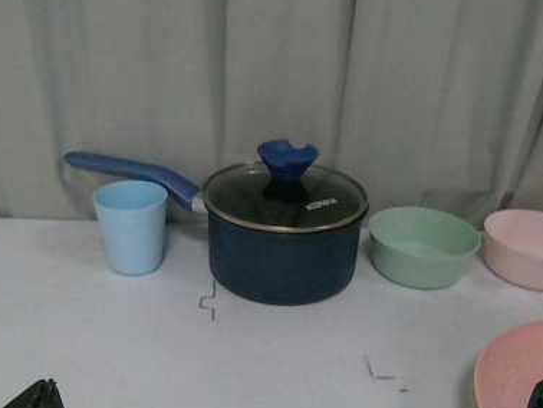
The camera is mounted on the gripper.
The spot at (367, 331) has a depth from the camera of 0.55m.
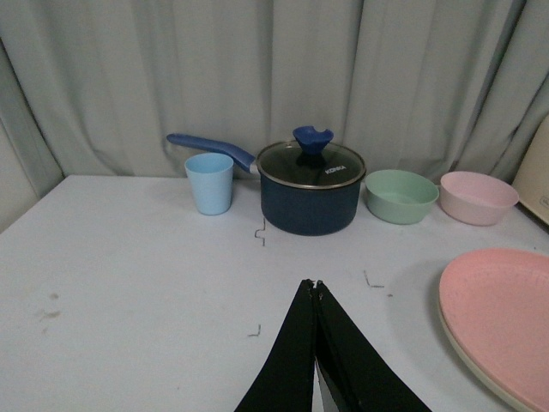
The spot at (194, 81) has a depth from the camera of 0.54m.
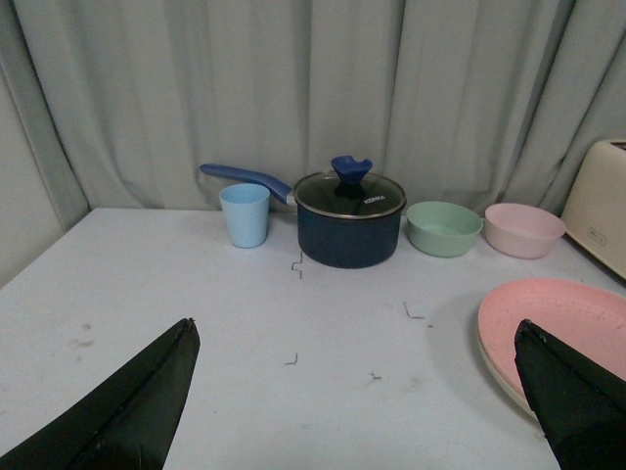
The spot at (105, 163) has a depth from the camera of 0.66m.
